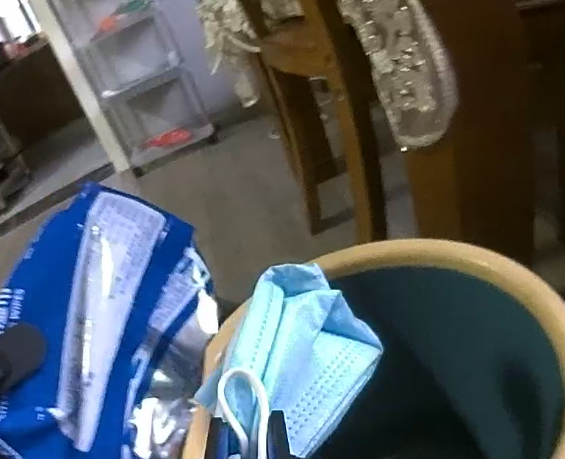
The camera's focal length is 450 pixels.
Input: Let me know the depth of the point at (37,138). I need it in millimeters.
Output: Around 3212 mm.
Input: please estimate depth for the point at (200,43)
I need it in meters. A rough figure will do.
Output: Its depth is about 1.56 m.
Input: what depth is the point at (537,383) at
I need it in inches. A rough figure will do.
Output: Roughly 10 in.
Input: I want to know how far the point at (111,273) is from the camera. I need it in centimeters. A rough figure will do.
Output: I'd estimate 18 cm.
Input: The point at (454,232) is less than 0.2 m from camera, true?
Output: No.
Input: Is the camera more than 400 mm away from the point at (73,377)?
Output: No.
